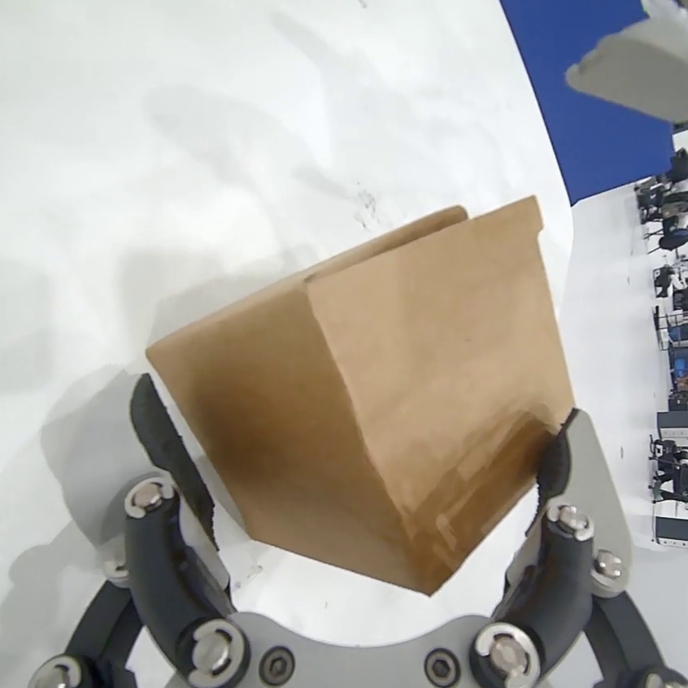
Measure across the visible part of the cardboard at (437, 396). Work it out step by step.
Real size: about 12.1 cm
Endpoints: (232, 497), (558, 338)
Size in the image = sqrt((558 - 232)^2 + (497 - 338)^2) = 363 px
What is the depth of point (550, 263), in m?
0.448
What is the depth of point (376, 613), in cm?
19.7
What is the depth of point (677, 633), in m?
0.314
